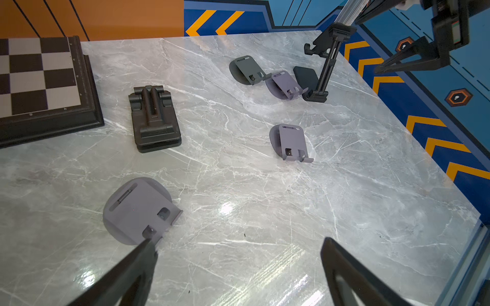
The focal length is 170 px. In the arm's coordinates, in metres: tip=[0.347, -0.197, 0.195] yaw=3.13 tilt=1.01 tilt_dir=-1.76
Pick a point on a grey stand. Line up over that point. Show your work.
Grey stand: pixel (140, 214)
Spot straight below the gripper: (205, 252)
Error right in the image ≈ -0.089 m
Error up in the image ≈ 0.040 m
Image right, in the arm's axes = (cos(yaw), sin(yaw)) = (cos(3.13), sin(3.13)) = (-1.000, 0.012)
Image up, in the arm's axes = (-sin(yaw), cos(yaw)) = (-0.012, -1.000)
Move = error right × image right + error up × image up = -0.089 × (-1.000, 0.012) + 0.040 × (-0.012, -1.000) = (0.089, -0.041) m
Goal = tip + move = (0.347, -0.197) + (0.089, -0.041) = (0.436, -0.238) m
Distance to move = √(0.089² + (-0.041)²) = 0.098 m
Already lined up (within 0.02 m)? 0.098 ≥ 0.02, so no
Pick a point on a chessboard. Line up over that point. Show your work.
Chessboard: pixel (50, 105)
Spot straight below the gripper: (205, 252)
Error right in the image ≈ -0.231 m
Error up in the image ≈ 0.164 m
Image right, in the arm's axes = (cos(yaw), sin(yaw)) = (cos(3.13), sin(3.13)) = (-1.000, 0.012)
Image up, in the arm's axes = (-sin(yaw), cos(yaw)) = (-0.012, -1.000)
Move = error right × image right + error up × image up = -0.231 × (-1.000, 0.012) + 0.164 × (-0.012, -1.000) = (0.229, -0.167) m
Goal = tip + move = (0.347, -0.197) + (0.229, -0.167) = (0.576, -0.364) m
Distance to move = √(0.229² + (-0.167)²) = 0.283 m
Already lined up (within 0.02 m)? 0.283 ≥ 0.02, so no
